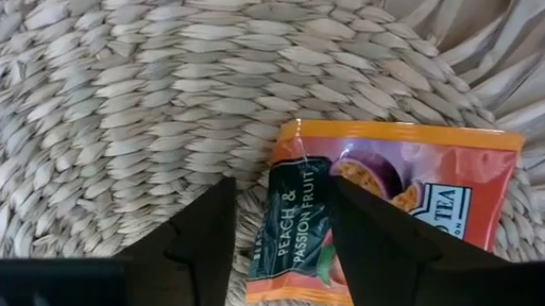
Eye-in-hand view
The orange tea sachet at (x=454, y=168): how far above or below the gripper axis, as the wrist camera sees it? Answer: up by 12 millimeters
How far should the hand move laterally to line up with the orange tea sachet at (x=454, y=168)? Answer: right by 48 millimeters
